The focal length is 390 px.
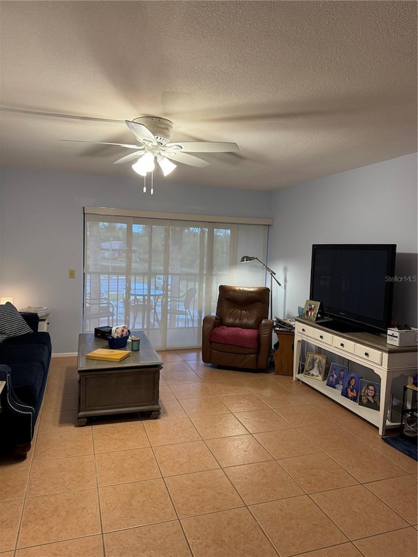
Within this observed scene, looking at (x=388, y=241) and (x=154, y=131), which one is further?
(x=388, y=241)

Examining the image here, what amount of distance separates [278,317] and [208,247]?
1.44m

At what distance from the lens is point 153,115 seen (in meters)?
2.62

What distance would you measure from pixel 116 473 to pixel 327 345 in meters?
2.21

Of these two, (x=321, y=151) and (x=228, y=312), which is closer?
(x=321, y=151)

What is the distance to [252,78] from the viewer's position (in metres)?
2.03

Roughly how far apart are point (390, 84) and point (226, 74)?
2.86 ft

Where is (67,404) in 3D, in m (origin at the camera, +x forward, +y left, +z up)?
(3.53, 1.29, -1.15)

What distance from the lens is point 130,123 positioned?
218cm

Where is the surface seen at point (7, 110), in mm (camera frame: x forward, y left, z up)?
(2447, 1276, 1067)

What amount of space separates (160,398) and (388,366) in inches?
80.6

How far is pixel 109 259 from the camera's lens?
201 inches

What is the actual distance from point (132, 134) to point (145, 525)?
268 cm

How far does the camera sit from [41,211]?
15.8 ft

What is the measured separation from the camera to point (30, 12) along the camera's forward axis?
1.54m

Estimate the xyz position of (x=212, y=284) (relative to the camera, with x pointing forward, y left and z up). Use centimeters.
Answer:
(566, -5, -9)

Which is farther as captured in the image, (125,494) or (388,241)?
(388,241)

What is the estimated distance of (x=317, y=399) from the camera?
12.6 feet

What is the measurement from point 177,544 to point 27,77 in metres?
2.55

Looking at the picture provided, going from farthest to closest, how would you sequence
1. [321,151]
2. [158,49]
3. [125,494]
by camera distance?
[321,151] > [125,494] > [158,49]

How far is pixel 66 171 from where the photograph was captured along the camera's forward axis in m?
4.81

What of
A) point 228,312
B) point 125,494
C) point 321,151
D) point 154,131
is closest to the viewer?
point 125,494

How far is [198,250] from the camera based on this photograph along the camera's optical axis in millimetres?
5539
